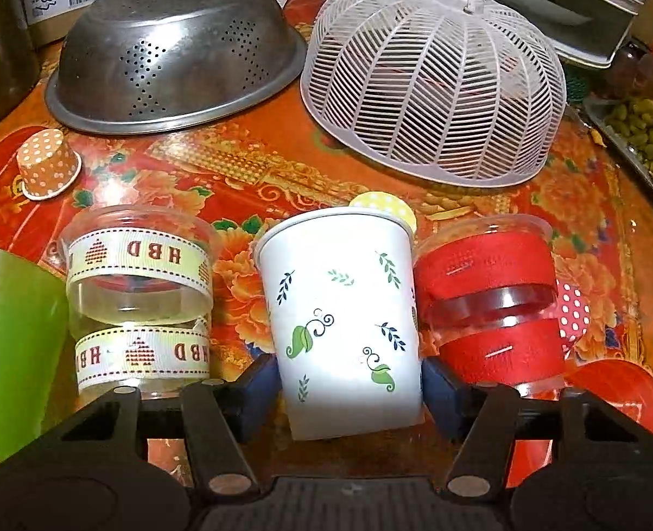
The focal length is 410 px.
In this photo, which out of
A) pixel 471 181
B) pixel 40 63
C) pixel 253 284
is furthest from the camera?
pixel 40 63

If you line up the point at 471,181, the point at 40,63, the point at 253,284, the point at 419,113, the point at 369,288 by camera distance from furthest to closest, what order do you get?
the point at 40,63, the point at 471,181, the point at 419,113, the point at 253,284, the point at 369,288

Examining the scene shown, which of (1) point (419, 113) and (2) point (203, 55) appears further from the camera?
(2) point (203, 55)

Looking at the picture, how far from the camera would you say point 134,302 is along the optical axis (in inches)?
4.88

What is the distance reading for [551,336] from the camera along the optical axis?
0.140 meters

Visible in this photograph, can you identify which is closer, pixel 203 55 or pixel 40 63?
pixel 203 55

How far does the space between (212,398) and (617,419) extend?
0.321 feet

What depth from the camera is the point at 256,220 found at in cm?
22.3

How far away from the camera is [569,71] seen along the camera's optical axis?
336 millimetres

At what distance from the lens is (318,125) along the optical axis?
0.907ft

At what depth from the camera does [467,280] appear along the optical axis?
0.147 metres

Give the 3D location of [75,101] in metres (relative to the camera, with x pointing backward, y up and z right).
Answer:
(-0.251, 0.127, -0.196)

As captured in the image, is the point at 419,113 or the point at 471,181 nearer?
the point at 419,113

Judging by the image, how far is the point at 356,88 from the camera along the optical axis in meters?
0.234

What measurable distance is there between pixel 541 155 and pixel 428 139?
0.328 feet

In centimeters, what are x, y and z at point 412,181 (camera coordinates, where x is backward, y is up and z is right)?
(-25.7, 5.5, 5.6)

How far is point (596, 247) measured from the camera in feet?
0.827

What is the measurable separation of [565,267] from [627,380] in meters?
0.087

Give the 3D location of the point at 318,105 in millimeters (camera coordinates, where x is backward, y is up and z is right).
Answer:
(-267, 112, -6)

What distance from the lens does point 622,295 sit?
0.230m

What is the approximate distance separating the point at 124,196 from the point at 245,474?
8.19 inches

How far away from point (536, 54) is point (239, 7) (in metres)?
0.221

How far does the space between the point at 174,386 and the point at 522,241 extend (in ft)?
0.458
